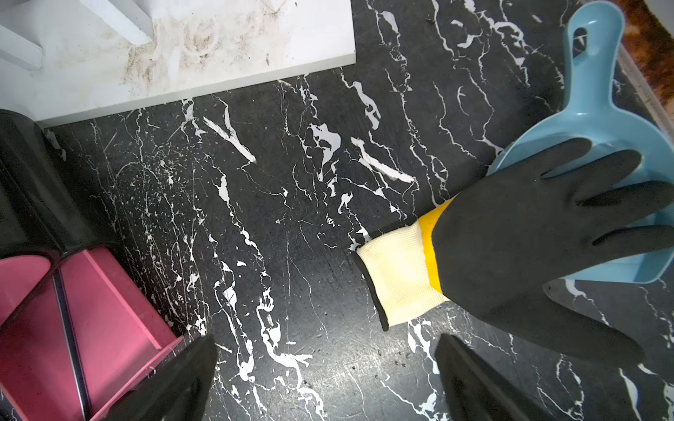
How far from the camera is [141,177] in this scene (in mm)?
283

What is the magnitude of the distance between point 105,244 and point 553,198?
425mm

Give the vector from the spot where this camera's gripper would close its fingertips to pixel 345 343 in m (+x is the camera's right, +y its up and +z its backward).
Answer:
(0.018, -0.071, -0.142)

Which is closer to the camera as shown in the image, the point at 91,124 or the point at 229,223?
the point at 229,223

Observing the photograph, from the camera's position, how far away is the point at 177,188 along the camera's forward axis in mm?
274

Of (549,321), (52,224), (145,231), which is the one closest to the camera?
(549,321)

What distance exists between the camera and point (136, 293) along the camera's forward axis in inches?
9.94

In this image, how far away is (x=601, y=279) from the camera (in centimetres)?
20.1

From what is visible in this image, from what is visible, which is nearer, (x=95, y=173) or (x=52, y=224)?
(x=52, y=224)

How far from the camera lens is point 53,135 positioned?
1.004 feet

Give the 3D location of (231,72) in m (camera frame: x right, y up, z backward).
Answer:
(-0.102, 0.140, -0.252)

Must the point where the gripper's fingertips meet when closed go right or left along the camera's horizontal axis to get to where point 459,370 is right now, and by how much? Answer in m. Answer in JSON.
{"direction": "right", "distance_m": 0.048}

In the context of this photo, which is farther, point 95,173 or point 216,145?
point 95,173

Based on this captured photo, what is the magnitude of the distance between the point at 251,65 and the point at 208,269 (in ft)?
0.69

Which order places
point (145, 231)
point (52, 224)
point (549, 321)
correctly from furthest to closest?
1. point (145, 231)
2. point (52, 224)
3. point (549, 321)

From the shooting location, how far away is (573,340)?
169 mm

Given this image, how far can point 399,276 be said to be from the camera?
0.22 metres

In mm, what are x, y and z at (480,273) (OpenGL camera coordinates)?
(124, -46, -191)

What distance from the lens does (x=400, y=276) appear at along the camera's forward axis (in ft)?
0.72

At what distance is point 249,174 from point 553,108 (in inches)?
11.84

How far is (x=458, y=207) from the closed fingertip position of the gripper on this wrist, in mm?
155

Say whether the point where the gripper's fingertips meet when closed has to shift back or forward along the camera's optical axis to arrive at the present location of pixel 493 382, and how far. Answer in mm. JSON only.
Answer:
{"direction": "back", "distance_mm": 24}

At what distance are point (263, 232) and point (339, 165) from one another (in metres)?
0.10

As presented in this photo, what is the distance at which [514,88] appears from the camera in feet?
0.72

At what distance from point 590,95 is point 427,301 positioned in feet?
0.67

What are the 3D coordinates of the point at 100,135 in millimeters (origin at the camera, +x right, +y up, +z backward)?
(-284, 91, -295)

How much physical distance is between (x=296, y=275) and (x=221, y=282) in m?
0.09
